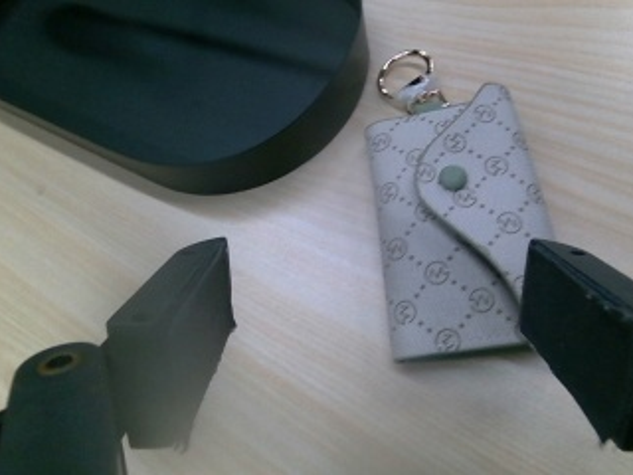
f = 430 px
[request] Distance of the grey key pouch at [453, 246] from the lens? Answer in a sentence.
[reply] The depth is 6.2 inches.
[request] Determine whether the grey key pouch at [453, 246] is narrower than 2 inches. (yes/no)
[reply] No.
